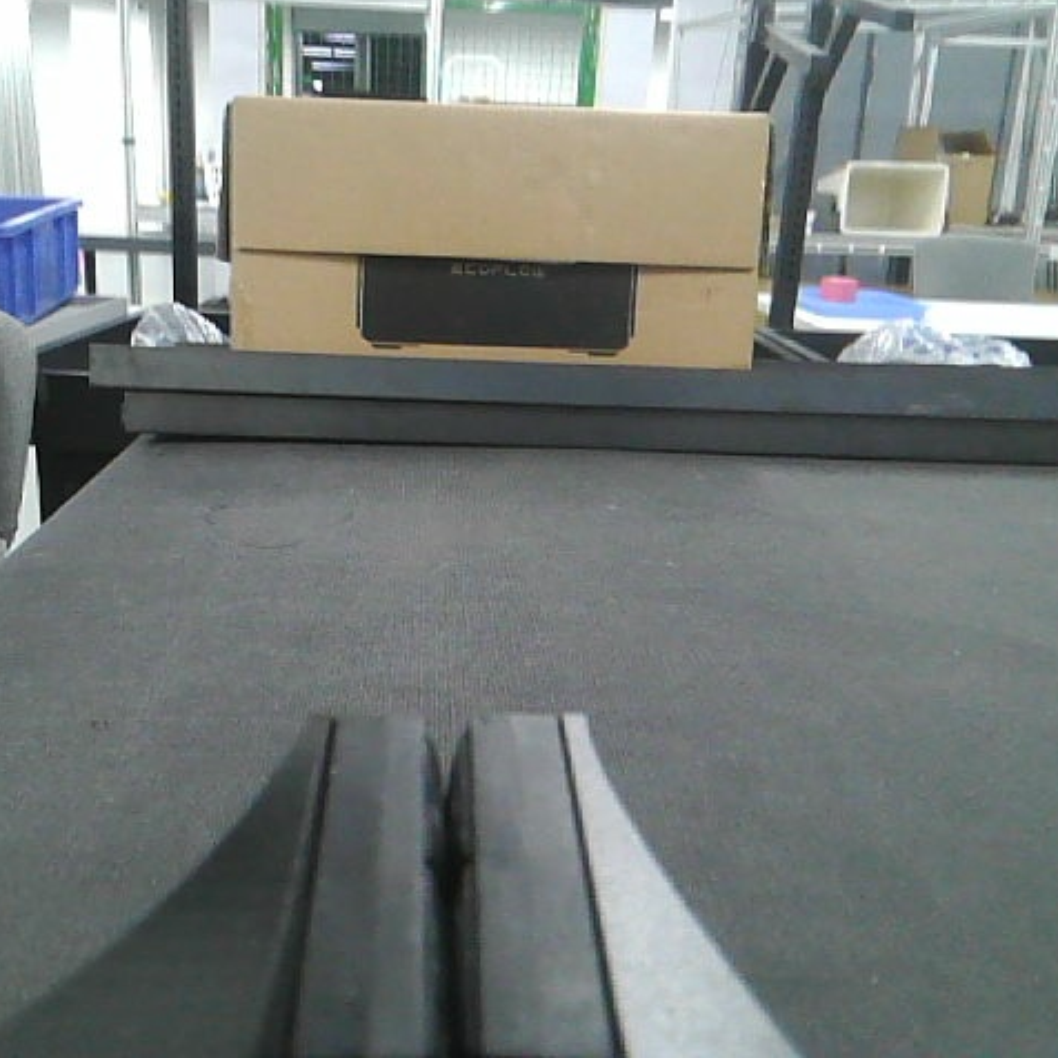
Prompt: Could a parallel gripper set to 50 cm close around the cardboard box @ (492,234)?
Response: yes

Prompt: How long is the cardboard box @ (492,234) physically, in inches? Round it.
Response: 18 in

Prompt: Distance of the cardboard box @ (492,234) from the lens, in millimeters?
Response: 919 mm

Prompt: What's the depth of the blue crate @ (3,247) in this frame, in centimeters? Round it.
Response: 140 cm

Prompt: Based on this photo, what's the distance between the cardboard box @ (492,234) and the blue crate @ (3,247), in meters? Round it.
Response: 0.77 m

